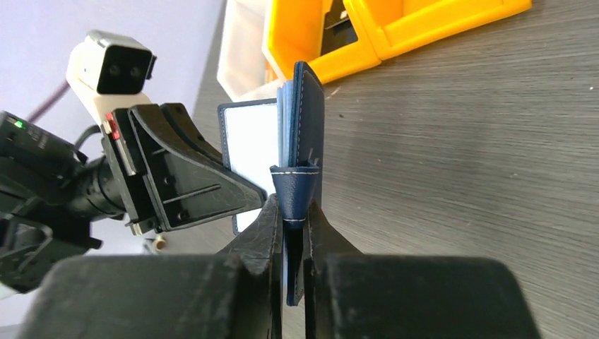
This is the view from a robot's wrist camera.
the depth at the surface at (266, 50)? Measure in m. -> 0.357 m
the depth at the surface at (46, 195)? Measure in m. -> 0.247 m
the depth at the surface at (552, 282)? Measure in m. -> 0.198 m
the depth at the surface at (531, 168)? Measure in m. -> 0.217 m
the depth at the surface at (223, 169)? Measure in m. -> 0.227 m
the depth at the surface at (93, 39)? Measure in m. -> 0.223 m
